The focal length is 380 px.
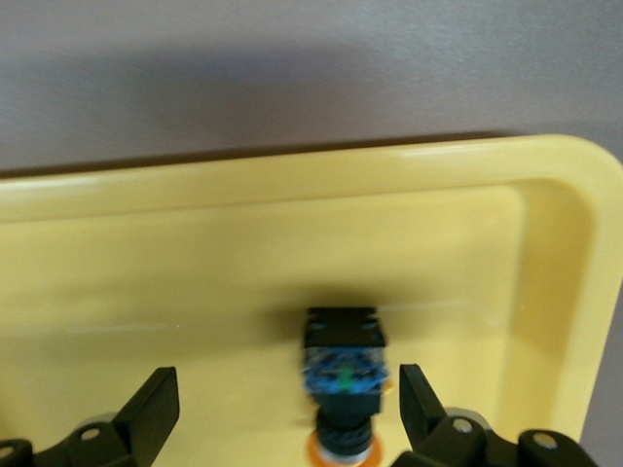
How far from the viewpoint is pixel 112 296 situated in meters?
0.177

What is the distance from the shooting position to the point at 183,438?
0.213 meters

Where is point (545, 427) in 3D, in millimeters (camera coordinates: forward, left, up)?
(171, -106, -88)

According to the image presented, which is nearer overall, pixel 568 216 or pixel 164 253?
pixel 568 216

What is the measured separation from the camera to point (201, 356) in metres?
0.190

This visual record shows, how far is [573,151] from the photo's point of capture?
124mm

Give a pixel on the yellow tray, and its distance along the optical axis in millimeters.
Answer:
[466, 194], 155 millimeters

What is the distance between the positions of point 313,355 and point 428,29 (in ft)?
0.434

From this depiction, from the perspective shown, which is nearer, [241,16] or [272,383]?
[241,16]

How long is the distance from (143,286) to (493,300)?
0.534 feet

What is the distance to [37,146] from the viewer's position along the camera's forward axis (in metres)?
0.150

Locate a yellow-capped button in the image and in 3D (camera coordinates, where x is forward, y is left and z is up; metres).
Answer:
(344, 385), at (0.160, -0.013, -0.064)

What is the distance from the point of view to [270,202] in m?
0.158

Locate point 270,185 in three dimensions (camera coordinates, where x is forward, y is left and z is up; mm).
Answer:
(131, 15, 17)

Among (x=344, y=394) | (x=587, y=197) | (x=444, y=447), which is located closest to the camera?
(x=444, y=447)

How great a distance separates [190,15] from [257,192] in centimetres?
6.7

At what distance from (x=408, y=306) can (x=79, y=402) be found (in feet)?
0.604

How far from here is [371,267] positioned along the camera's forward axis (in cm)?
17.0

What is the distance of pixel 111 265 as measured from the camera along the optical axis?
17.1 centimetres
